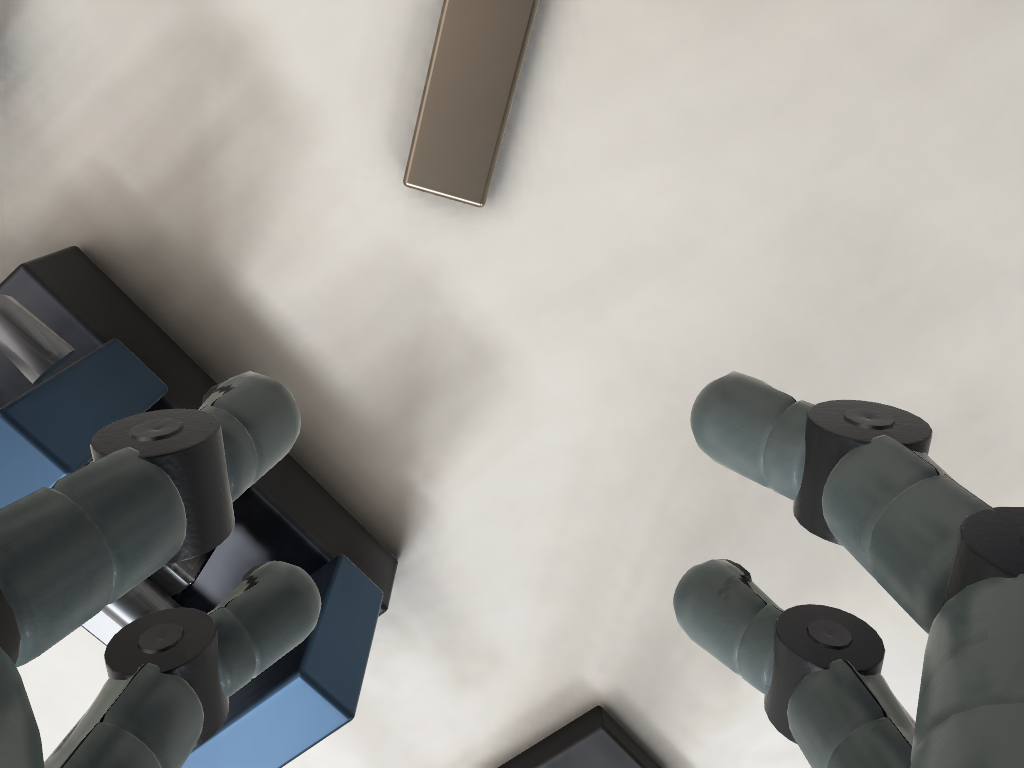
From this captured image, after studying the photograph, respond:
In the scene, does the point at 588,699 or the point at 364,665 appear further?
the point at 588,699

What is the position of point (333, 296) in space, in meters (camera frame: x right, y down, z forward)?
(-0.068, -0.034, 0.289)

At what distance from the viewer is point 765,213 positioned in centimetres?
28.0

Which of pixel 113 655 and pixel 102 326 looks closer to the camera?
pixel 113 655

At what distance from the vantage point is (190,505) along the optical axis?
99 mm

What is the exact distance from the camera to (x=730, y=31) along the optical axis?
0.257 metres

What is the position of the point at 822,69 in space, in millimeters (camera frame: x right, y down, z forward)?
(108, -110, 262)

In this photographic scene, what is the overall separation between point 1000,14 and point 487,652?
0.322m

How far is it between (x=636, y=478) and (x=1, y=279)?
26.1 centimetres

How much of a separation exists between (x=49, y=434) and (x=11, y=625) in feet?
0.492

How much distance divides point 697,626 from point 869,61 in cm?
22.1

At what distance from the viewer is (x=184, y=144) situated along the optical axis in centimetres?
26.8

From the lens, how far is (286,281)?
0.286m

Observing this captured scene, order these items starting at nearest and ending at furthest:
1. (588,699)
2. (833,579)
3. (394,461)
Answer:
(394,461)
(833,579)
(588,699)

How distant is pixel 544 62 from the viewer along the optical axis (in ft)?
0.854

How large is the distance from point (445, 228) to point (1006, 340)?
22.6cm

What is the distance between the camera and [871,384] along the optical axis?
0.305m

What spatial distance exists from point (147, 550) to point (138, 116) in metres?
0.225

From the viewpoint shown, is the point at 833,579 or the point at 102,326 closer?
the point at 102,326

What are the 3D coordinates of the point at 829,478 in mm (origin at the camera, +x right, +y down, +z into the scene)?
(43, 13, 101)

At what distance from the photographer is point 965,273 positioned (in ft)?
0.947

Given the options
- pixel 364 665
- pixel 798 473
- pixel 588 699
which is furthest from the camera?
pixel 588 699

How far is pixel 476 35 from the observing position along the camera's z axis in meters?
0.246
